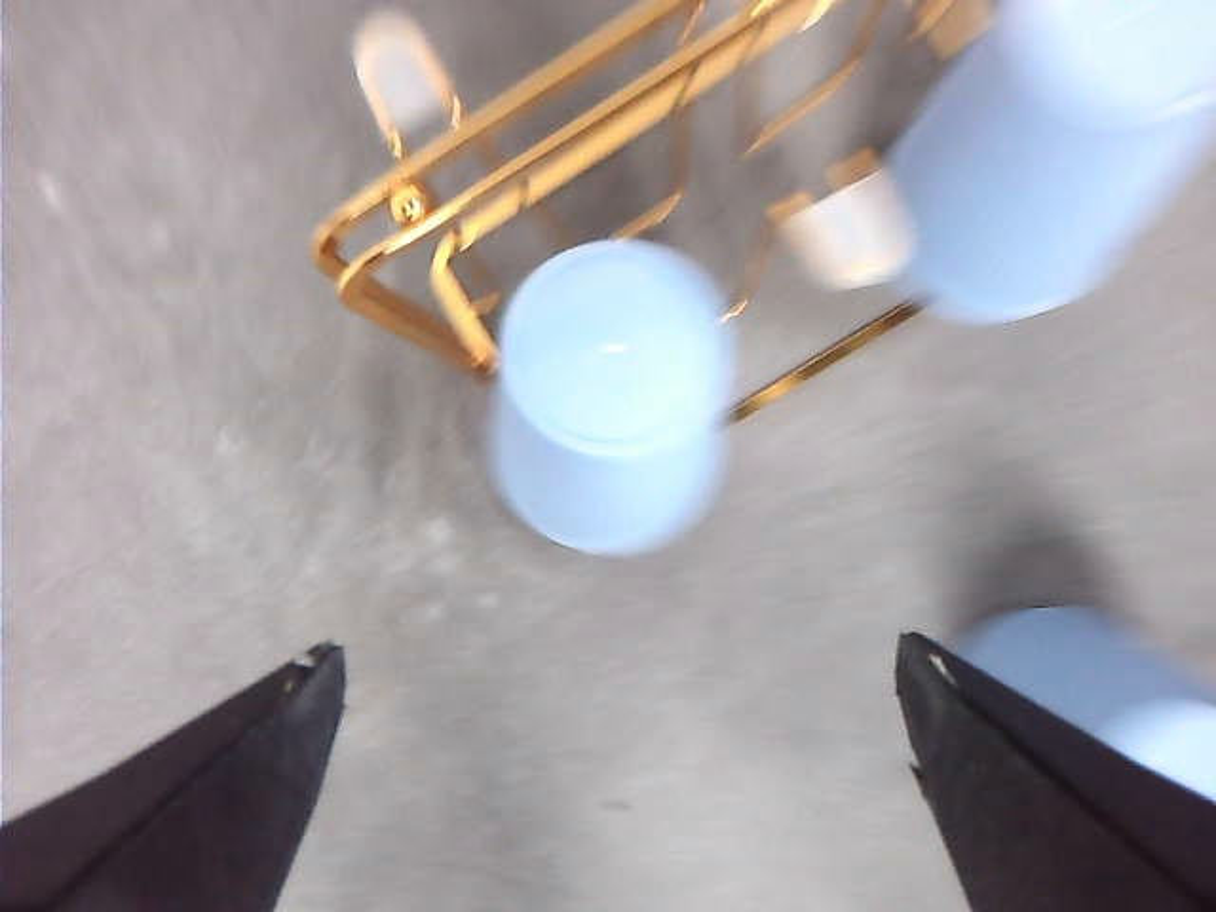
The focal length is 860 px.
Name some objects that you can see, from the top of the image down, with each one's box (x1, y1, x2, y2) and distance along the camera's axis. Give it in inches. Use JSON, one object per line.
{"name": "light blue cup", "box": [889, 0, 1216, 323], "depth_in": 9.5}
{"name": "light blue cup", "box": [490, 239, 733, 555], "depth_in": 8.7}
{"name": "light blue cup", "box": [958, 608, 1216, 802], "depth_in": 11.4}

